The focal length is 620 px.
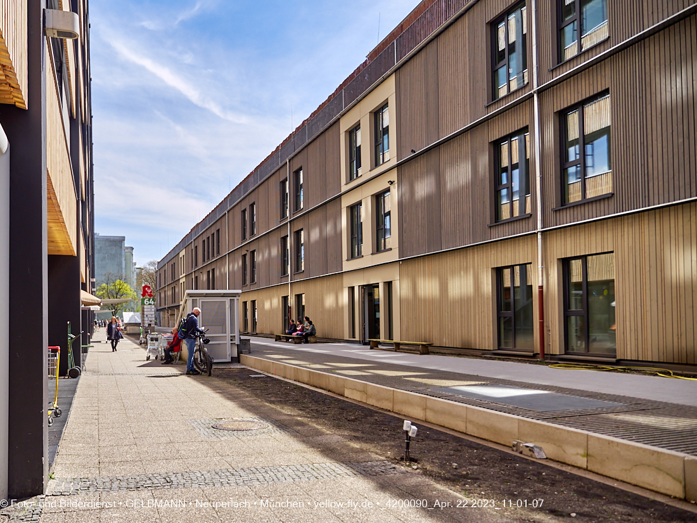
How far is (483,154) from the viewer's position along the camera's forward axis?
17.7 metres

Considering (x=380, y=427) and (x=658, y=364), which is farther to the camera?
(x=658, y=364)

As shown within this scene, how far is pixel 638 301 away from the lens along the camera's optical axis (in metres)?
12.6

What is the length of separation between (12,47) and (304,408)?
7.03 metres

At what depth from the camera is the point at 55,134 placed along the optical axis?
29.3 feet

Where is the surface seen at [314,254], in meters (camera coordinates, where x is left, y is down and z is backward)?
(1.73, -0.36, -31.49)

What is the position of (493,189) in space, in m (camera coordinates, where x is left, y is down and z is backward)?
(-4.09, -2.03, -17.34)

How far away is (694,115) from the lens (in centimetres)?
1159

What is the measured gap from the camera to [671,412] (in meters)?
7.29

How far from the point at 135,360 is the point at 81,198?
6057 mm

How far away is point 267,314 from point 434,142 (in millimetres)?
22140

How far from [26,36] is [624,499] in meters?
6.09

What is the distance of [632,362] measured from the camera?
41.7 feet

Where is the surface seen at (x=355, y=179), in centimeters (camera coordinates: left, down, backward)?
(-29, -360, -2694)

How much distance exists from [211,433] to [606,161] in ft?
34.8

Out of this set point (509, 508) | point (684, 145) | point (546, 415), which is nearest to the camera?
point (509, 508)

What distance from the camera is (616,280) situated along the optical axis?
13.2 meters

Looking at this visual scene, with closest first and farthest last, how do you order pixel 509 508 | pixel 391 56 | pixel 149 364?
pixel 509 508 < pixel 149 364 < pixel 391 56

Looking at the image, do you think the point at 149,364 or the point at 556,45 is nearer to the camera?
the point at 556,45

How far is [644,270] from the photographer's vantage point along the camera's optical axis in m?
12.5

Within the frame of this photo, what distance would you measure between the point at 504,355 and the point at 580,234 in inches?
155

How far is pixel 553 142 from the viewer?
15089mm
